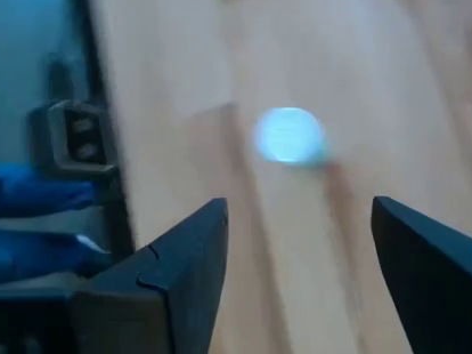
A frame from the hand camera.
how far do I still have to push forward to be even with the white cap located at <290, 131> Roughly 0.074 meters.
